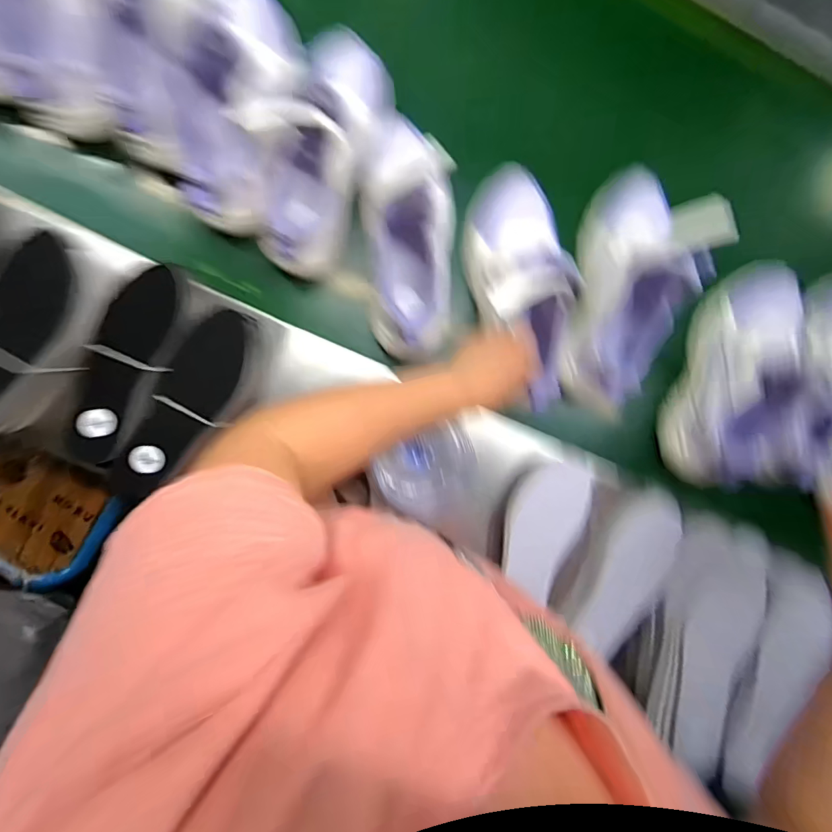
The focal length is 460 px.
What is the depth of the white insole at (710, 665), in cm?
51.2
